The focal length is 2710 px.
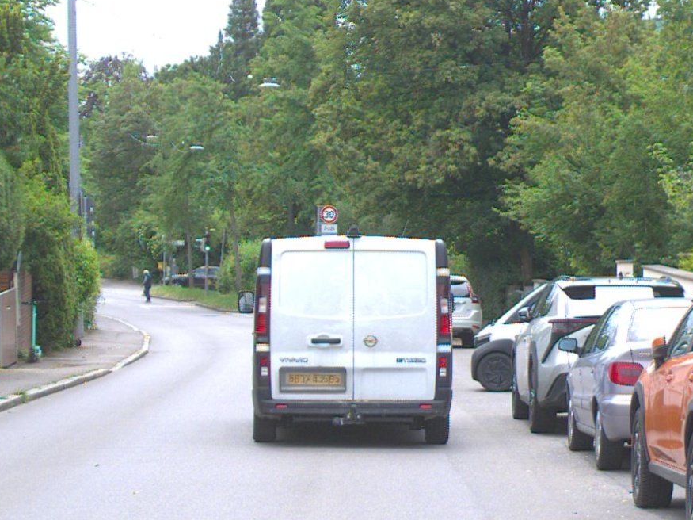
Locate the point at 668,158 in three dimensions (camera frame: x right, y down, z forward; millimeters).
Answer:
(6810, -2117, 57412)

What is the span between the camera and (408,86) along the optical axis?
7542 cm

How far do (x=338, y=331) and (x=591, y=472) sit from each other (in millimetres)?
3352

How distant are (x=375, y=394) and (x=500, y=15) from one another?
49.3 metres

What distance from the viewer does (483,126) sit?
7297 centimetres

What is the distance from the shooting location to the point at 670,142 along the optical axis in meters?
57.3

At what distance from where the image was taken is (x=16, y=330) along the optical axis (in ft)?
153

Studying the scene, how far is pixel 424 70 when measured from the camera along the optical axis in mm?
77861

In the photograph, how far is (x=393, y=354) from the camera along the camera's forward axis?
79.5 feet

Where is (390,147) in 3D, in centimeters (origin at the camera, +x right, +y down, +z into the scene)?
(127, -327, 7906)

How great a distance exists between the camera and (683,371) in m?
17.5

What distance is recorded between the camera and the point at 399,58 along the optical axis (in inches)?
3015

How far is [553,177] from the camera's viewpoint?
71.3m

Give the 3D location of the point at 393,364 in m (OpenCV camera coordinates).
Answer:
(0.42, 0.92, 24.22)
